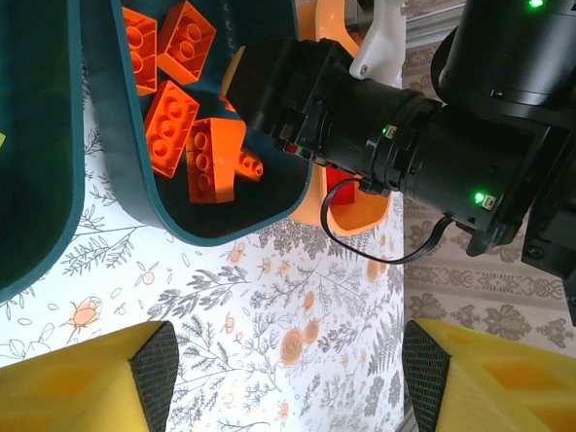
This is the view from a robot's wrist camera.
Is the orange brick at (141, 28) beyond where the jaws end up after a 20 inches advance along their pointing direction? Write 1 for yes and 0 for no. 0
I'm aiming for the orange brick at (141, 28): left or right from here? left
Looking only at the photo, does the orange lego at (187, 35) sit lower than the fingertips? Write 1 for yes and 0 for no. 0
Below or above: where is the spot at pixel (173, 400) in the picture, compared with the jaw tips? below
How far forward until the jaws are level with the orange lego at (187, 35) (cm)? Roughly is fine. 23 centimeters
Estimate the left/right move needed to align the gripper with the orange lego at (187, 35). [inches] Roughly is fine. left 3 inches
